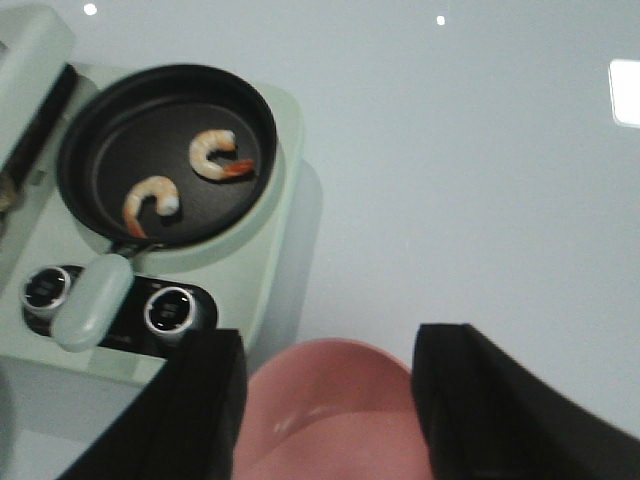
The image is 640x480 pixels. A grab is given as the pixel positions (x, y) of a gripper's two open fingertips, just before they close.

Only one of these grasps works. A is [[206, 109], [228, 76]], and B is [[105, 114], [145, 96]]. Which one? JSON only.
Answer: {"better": "A", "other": "too_narrow"}

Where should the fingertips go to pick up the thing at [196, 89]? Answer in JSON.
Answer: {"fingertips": [[231, 135], [290, 106]]}

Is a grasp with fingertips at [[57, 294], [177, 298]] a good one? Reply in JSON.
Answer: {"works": true}

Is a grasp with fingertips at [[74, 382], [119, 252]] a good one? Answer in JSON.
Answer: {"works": true}

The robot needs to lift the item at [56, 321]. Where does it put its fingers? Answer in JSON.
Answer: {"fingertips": [[67, 378], [136, 253]]}

